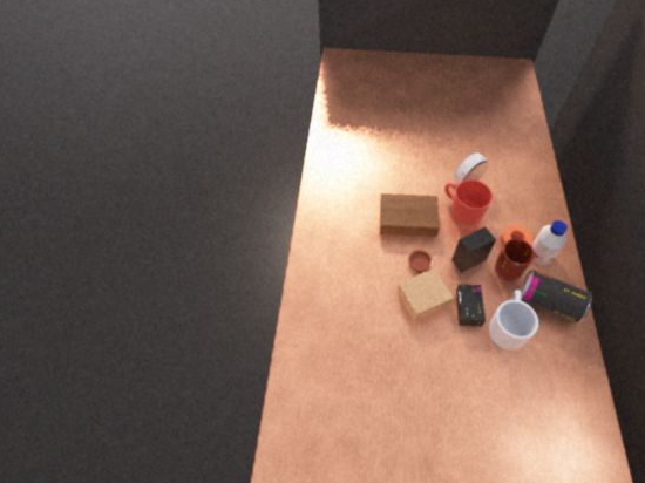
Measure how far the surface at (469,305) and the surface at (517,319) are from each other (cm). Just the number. 10.5
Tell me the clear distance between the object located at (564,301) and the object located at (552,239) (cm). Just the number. 4.7
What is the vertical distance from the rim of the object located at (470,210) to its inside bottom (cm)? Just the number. 6.6
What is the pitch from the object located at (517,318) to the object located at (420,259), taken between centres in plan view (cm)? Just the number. 22.3
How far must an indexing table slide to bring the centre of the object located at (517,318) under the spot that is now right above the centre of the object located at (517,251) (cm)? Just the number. 14.2
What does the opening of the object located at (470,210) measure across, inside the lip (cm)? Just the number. 7.8
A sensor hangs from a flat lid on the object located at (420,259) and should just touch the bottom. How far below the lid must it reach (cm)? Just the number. 0.9
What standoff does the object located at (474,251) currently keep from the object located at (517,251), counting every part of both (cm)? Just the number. 1.7
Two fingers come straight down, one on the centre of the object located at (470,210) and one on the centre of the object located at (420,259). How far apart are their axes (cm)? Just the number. 18.3
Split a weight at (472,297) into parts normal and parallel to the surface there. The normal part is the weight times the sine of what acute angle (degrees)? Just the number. 90
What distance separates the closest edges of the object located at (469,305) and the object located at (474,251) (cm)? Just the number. 4.1
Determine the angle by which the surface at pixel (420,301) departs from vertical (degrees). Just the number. 90
